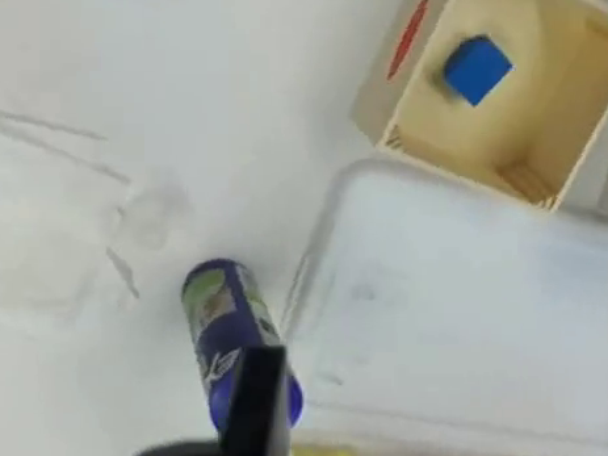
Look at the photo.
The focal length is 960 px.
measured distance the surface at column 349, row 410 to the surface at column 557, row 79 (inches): 10.7
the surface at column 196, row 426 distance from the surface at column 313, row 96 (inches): 9.7
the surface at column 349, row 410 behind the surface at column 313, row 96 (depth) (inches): 3.6
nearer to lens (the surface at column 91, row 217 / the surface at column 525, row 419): surface at column 91, row 217
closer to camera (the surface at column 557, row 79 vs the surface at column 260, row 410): surface at column 260, row 410
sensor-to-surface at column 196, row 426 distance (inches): 26.5
